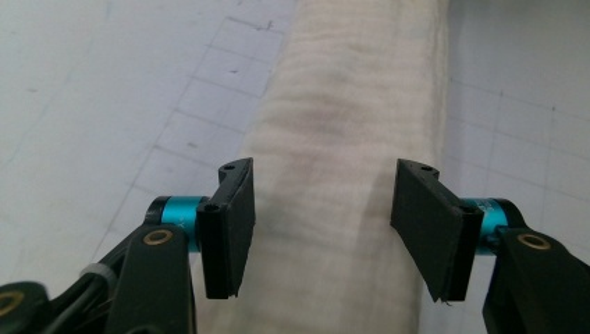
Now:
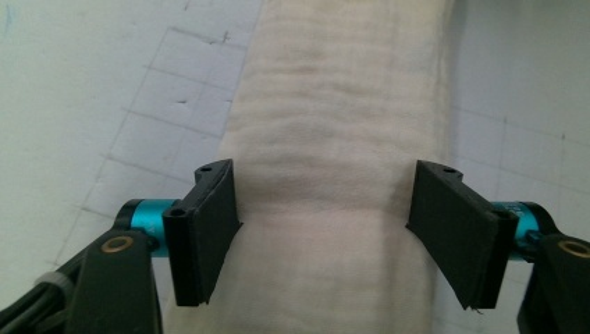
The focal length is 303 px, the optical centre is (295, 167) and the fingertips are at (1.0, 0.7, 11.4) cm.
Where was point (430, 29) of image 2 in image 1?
[428, 10]
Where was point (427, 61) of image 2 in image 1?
[426, 32]
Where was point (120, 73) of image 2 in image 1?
[186, 50]
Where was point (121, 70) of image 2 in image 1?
[188, 48]
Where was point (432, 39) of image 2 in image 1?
[429, 17]
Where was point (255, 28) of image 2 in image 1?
[292, 17]
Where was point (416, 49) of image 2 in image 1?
[417, 24]
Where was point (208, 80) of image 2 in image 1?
[254, 55]
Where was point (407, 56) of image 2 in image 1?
[409, 30]
